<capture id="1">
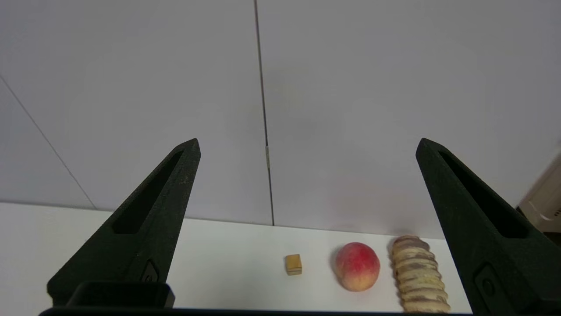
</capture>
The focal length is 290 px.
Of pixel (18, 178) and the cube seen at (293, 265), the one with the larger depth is pixel (18, 178).
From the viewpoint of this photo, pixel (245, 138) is 445 millimeters away.
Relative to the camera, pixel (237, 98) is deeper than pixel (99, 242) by 329 millimeters.
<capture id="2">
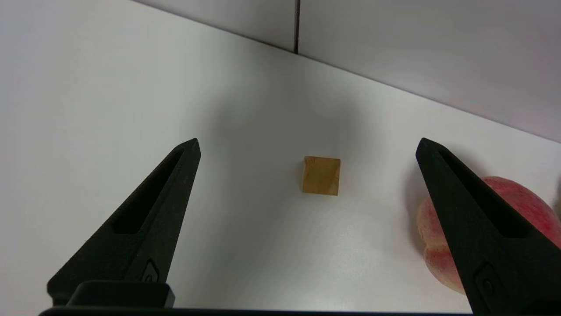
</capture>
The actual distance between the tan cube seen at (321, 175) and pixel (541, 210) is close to 122 millimeters.
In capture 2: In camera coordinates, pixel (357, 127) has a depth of 228 millimeters.
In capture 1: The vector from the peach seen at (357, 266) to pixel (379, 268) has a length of 88 millimeters.
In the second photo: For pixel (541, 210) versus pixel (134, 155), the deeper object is pixel (134, 155).
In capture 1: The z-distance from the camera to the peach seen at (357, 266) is 452 millimeters.
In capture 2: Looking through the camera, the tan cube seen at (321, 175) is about 199 millimeters away.
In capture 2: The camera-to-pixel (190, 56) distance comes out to 241 millimeters.
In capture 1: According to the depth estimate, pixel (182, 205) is 100 millimeters from the camera.
